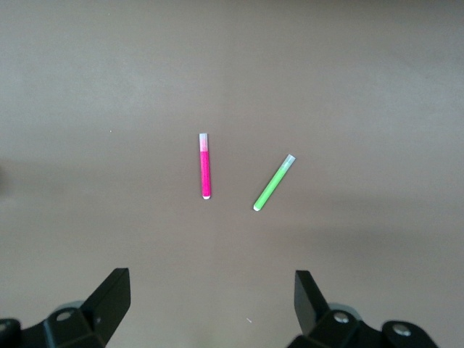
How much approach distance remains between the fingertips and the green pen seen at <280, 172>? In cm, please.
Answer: 40.2 centimetres
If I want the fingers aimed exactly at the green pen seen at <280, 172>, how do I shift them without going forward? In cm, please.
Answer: 10.9 centimetres right and 1.9 centimetres up
